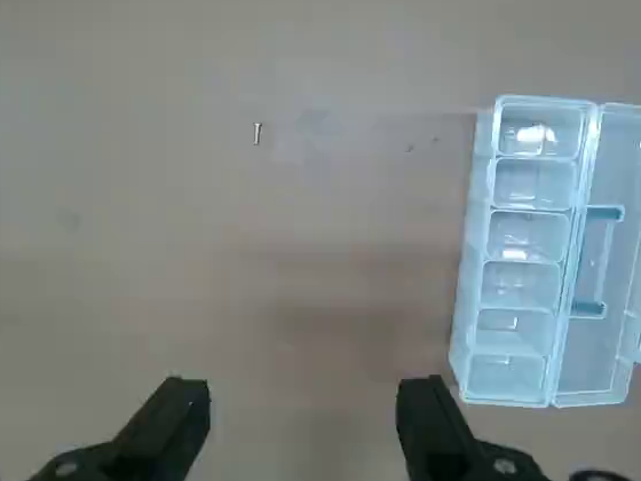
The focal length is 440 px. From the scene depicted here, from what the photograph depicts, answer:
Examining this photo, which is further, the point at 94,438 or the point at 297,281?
the point at 94,438

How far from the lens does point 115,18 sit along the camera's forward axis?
56.6 centimetres

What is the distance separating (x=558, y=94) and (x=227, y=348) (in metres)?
0.554

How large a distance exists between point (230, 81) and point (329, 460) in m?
0.547

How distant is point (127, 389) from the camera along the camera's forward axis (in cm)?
64.1

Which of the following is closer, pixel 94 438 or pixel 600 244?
pixel 600 244

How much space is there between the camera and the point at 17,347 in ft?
2.096

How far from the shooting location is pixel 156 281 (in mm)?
614

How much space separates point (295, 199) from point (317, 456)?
0.376 metres

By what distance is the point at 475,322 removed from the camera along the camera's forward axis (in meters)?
0.547

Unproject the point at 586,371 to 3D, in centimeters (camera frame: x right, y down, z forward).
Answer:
(35.3, 17.4, 57.0)

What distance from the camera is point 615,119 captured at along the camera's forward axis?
21.04 inches

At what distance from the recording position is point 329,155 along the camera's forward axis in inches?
22.79

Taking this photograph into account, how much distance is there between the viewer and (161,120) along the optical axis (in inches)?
22.93

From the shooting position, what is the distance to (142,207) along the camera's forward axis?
600 mm

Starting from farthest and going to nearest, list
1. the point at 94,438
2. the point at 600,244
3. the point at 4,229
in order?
the point at 94,438 > the point at 4,229 > the point at 600,244

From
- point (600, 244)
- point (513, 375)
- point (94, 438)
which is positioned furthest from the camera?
point (94, 438)

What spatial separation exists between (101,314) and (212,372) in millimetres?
175

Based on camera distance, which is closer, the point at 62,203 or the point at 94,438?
the point at 62,203

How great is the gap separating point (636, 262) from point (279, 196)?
462 mm

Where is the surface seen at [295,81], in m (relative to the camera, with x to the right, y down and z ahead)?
(-0.031, -0.202, 0.567)

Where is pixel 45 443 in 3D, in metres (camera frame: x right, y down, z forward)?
(-0.409, 0.302, 0.661)

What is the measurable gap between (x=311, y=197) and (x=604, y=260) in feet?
1.234
